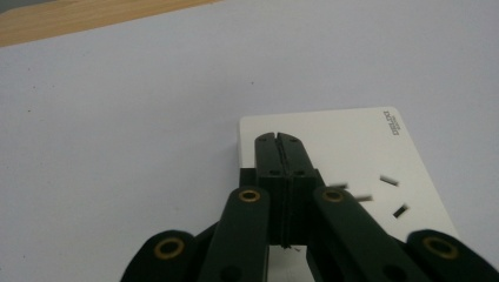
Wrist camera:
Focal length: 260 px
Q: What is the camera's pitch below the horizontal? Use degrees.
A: 59 deg
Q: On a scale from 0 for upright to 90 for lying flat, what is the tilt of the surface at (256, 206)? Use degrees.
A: 54 deg
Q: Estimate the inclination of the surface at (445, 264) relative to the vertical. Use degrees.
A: 51 deg
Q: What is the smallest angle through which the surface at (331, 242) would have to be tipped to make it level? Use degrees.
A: 88 deg
